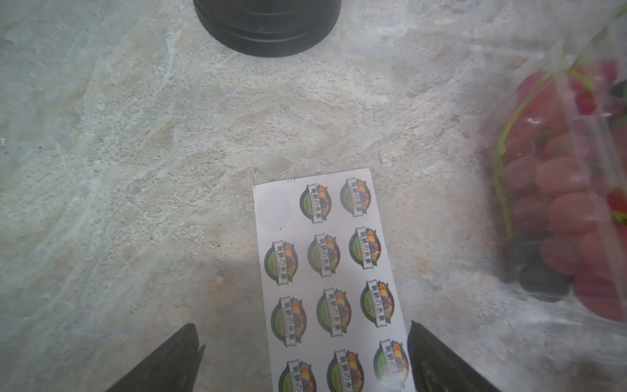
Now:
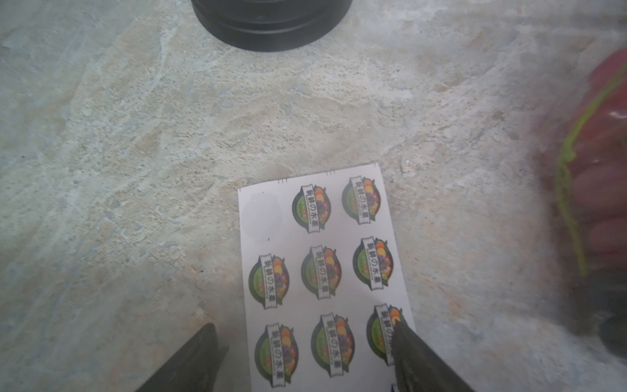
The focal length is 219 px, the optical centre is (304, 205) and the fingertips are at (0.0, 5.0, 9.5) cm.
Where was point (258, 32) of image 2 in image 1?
[259, 40]
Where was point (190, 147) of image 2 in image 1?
[202, 140]
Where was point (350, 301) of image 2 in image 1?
[347, 278]
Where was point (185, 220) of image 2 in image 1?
[201, 204]
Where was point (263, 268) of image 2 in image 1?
[276, 252]
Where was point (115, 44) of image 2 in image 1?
[122, 43]
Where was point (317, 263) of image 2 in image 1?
[320, 248]
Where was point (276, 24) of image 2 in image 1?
[276, 34]
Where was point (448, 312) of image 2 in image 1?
[416, 270]
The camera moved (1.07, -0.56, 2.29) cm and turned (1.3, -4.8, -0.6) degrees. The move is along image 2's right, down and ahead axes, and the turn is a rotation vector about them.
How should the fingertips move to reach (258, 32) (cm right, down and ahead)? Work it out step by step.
Match in image 1: (259, 40)
Lens distortion: small
Corrected for the turn = (259, 40) rotated by (-1.3, 4.8, 0.6) degrees = (280, 49)
Parallax in x = 280 − 258 = 22 px
Pixels from centre = 280 − 304 = -24 px
Depth = (focal length × move right − pixels from centre × move ahead) / parallax = (219 × 1.07 − (-24) × 2.29) / 22 = (234.33 − (-54.96)) / 22 = 289.29 / 22 = 13.1 cm
Right of the camera ≈ -2.8 cm
Down from the camera ≈ -9.7 cm
Offset = (right, down, depth) − fingertips = (-2.8, -9.7, 13.1) − (0.0, 5.0, 9.5) = (-2.8, -14.7, 3.6) cm
If I closed now, would that point be between the fingertips? no
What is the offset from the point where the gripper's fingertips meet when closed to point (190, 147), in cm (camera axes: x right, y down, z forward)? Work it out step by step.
Match in image 1: (202, 140)
Lens distortion: small
Corrected for the turn = (202, 140) rotated by (-1.3, 4.8, 0.6) degrees = (225, 147)
Parallax in x = 225 − 190 = 35 px
Pixels from centre = 225 − 304 = -79 px
Depth = (focal length × move right − pixels from centre × move ahead) / parallax = (219 × 1.07 − (-79) × 2.29) / 35 = (234.33 − (-180.91)) / 35 = 415.24 / 35 = 11.9 cm
Right of the camera ≈ -6.2 cm
Down from the camera ≈ -3.0 cm
Offset = (right, down, depth) − fingertips = (-6.2, -3.0, 11.9) − (0.0, 5.0, 9.5) = (-6.2, -8.0, 2.4) cm
If I closed now, would that point be between the fingertips? no
